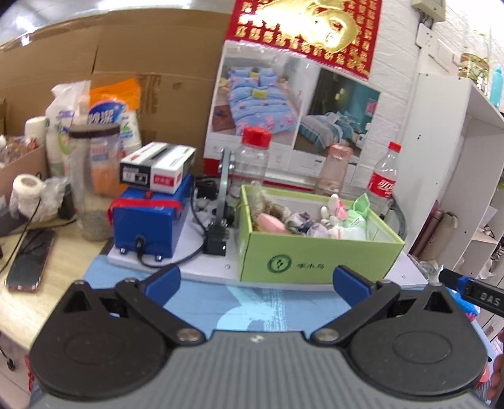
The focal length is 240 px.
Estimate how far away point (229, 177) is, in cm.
46.3
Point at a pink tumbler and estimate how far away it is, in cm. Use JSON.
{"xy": [335, 170], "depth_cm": 47.7}
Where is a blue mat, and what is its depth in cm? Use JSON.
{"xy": [252, 308], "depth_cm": 31.4}
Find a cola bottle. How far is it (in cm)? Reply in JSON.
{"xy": [384, 176], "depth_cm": 47.8}
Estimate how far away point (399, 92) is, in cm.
51.9
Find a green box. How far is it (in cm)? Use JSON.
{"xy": [315, 255], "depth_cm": 32.4}
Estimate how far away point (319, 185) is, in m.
0.502
